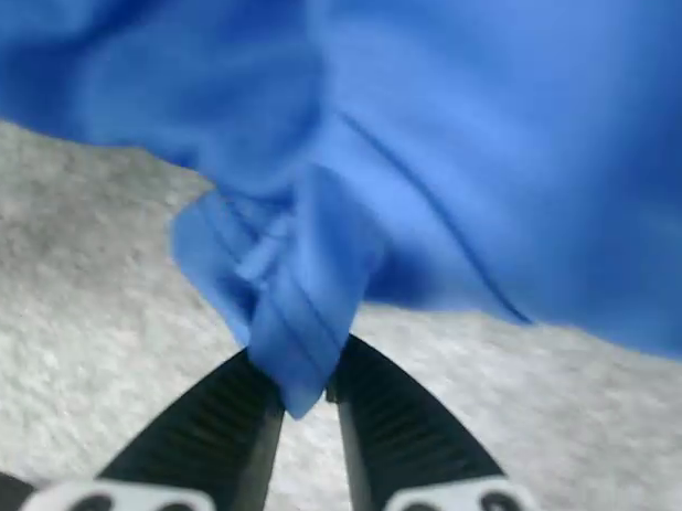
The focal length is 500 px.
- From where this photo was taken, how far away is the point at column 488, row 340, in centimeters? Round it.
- 15 cm.
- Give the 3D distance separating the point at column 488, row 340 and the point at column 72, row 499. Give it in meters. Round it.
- 0.11 m.
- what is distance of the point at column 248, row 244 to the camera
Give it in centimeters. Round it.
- 12 cm.
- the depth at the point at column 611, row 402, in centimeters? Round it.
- 16 cm.
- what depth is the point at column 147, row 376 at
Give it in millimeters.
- 171 mm.
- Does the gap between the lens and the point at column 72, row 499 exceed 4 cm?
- Yep.
